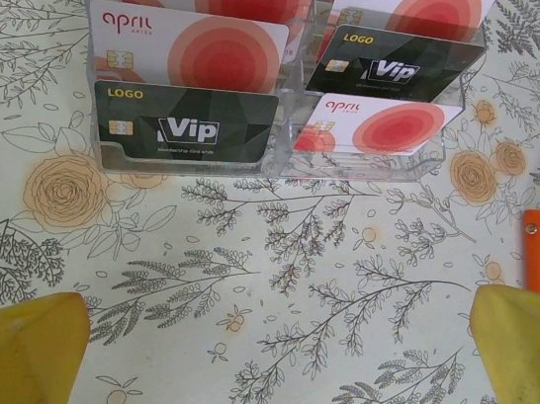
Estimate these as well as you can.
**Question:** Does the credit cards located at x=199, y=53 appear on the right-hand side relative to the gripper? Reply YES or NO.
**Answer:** NO

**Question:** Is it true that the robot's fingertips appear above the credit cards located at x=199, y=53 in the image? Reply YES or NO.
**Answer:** NO

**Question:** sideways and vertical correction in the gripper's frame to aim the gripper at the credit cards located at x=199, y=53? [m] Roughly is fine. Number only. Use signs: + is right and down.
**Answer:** -0.04, -0.04

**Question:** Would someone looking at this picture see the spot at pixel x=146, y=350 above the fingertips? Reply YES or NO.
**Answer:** NO

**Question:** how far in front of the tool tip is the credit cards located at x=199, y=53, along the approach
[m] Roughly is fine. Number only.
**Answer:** 0.11

